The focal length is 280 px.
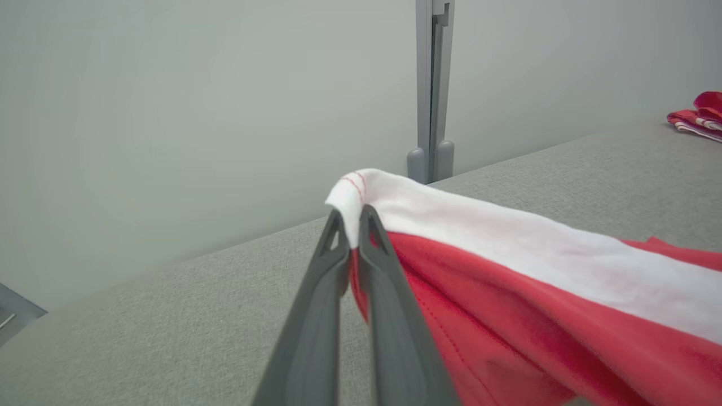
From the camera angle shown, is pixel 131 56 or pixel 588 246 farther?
pixel 131 56

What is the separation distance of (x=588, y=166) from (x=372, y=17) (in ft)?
1.178

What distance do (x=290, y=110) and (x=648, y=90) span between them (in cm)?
82.9

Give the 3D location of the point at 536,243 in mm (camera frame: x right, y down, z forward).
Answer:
(74, 20, 117)

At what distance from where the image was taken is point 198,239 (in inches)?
24.08

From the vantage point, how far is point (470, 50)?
1.601 feet

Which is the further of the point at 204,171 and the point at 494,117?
the point at 494,117

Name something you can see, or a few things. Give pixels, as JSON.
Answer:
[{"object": "garment", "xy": [507, 282]}]

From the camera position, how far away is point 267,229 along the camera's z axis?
2.083ft

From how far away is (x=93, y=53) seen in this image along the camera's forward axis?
0.365 m

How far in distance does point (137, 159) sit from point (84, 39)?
19.5cm

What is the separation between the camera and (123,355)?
21.0 cm

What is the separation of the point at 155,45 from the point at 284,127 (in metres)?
0.213

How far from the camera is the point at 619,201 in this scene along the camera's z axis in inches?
10.06

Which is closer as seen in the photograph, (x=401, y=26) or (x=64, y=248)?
(x=401, y=26)

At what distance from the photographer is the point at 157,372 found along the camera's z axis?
195 mm

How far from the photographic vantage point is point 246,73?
428 mm

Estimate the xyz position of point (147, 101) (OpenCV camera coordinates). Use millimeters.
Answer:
(-336, -151, 420)
